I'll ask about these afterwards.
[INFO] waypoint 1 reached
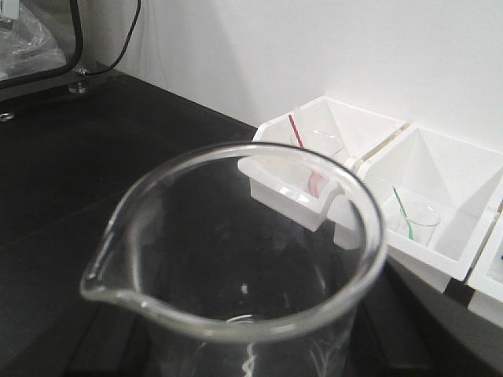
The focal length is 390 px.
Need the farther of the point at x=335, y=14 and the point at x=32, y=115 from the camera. point at x=32, y=115
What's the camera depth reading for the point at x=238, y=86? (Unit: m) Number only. 0.818
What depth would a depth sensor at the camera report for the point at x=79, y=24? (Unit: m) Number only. 0.844
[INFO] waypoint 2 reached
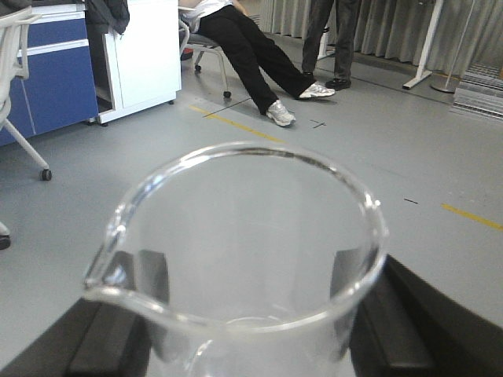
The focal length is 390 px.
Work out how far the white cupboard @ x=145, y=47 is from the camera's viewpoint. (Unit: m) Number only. 2.479
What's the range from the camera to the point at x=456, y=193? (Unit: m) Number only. 2.082
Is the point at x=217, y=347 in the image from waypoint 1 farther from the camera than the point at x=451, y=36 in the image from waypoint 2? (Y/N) N
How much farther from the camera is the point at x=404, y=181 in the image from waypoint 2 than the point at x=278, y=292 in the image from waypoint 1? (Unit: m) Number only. 2.025
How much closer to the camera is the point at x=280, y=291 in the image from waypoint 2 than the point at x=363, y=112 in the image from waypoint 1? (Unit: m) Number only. 0.519
